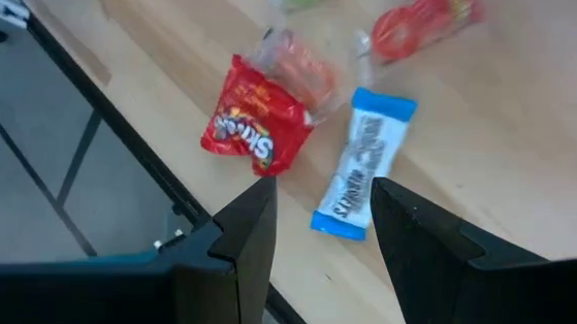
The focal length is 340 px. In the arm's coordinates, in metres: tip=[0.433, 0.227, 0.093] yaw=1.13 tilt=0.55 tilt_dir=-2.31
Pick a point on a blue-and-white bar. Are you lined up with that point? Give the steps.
Blue-and-white bar: pixel (362, 161)
Going straight down, the gripper lands at: (398, 147)
Offset right in the picture ≈ -0.018 m
Offset up in the picture ≈ -0.009 m
Picture right, in the arm's axes = (cos(yaw), sin(yaw)) = (cos(1.13), sin(1.13)) = (0.427, 0.904)
Picture up, in the arm's axes = (-sin(yaw), cos(yaw)) = (-0.904, 0.427)
Move = offset right × picture right + offset up × picture up = -0.018 × (0.427, 0.904) + (-0.009) × (-0.904, 0.427) = (0.000, -0.020) m
Target = tip + move = (0.433, 0.227) + (0.000, -0.020) = (0.433, 0.207) m
Distance to move = √(0.000² + (-0.020)²) = 0.02000 m
Lined up (within 0.02 m)? 0.02000 ≥ 0.02, so no
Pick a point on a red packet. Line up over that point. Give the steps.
Red packet: pixel (256, 127)
Going straight down, the gripper lands at: (398, 147)
Offset right in the picture ≈ -0.087 m
Offset up in the picture ≈ 0.003 m
Picture right, in the arm's axes = (cos(yaw), sin(yaw)) = (cos(1.13), sin(1.13)) = (0.427, 0.904)
Picture up, in the arm's axes = (-sin(yaw), cos(yaw)) = (-0.904, 0.427)
Move = offset right × picture right + offset up × picture up = -0.087 × (0.427, 0.904) + 0.003 × (-0.904, 0.427) = (-0.040, -0.077) m
Target = tip + move = (0.433, 0.227) + (-0.040, -0.077) = (0.393, 0.150) m
Distance to move = √((-0.040)² + (-0.077)²) = 0.087 m
Already lined up (within 0.02 m)? 0.087 ≥ 0.02, so no
